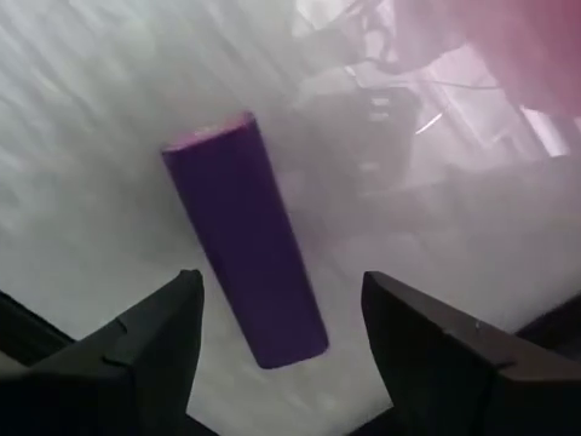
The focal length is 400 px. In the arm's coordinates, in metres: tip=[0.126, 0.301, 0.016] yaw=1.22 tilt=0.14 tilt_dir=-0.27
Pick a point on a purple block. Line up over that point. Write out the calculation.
Purple block: pixel (247, 242)
Spot straight below the gripper: (286, 276)
Error right in the picture ≈ -0.011 m
Error up in the picture ≈ 0.011 m
Picture right, in the arm's axes = (cos(yaw), sin(yaw)) = (cos(1.22), sin(1.22)) = (0.344, 0.939)
Picture up, in the arm's axes = (-sin(yaw), cos(yaw)) = (-0.939, 0.344)
Move = error right × picture right + error up × picture up = -0.011 × (0.344, 0.939) + 0.011 × (-0.939, 0.344) = (-0.014, -0.007) m
Target = tip + move = (0.126, 0.301) + (-0.014, -0.007) = (0.112, 0.294) m
Distance to move = √((-0.014)² + (-0.007)²) = 0.016 m
Lined up before the move (within 0.02 m)? 0.016 < 0.02, so yes
